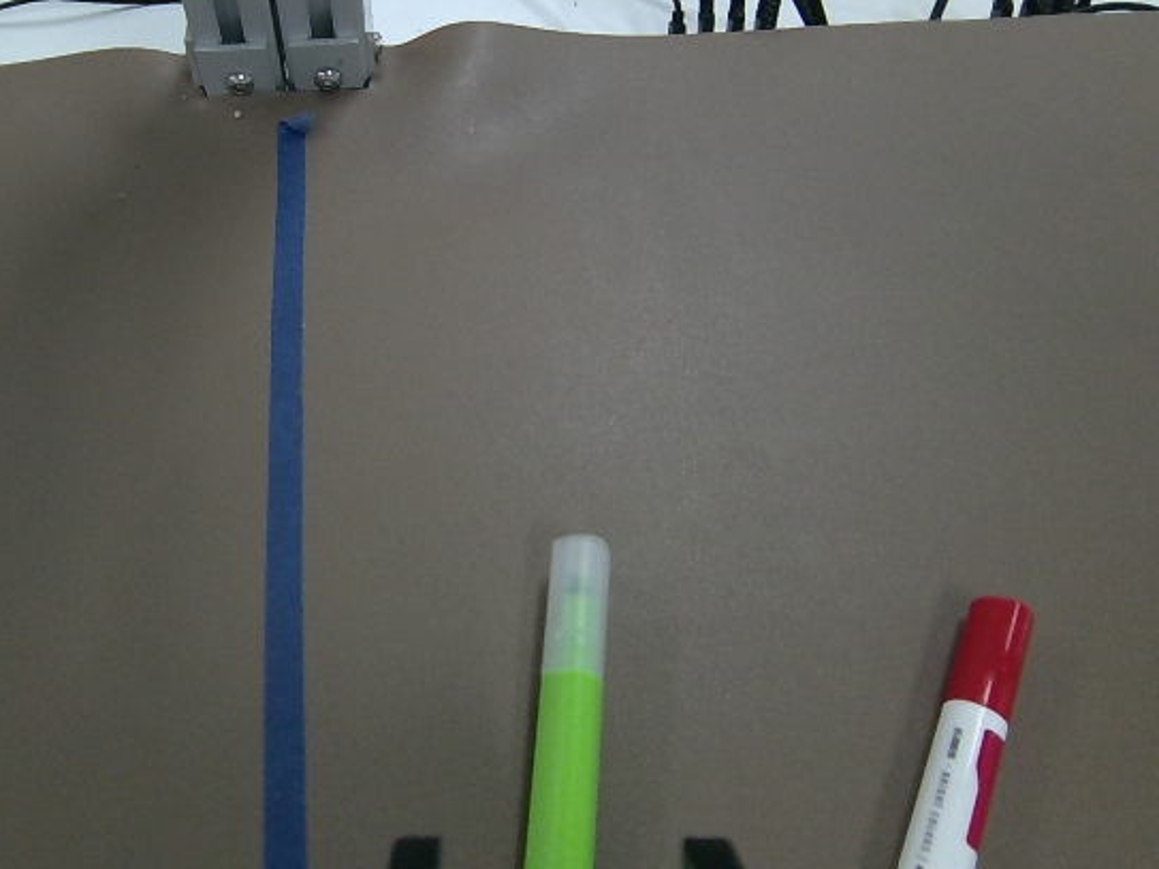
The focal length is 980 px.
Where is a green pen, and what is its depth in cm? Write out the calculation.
Position in the image: (564, 799)
Endpoints: (538, 700), (600, 703)
Size in pixels = √((600 - 538)² + (703 - 700)²) = 62 px
True size ≈ 1.5 cm
Distance from the camera = focal length · true size / size in pixels = 980 · 1.5 / 62 = 23.7 cm
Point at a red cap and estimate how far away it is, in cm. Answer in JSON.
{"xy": [991, 656], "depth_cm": 24.8}
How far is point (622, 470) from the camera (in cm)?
29.0
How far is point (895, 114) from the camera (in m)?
0.38
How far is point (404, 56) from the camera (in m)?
0.39
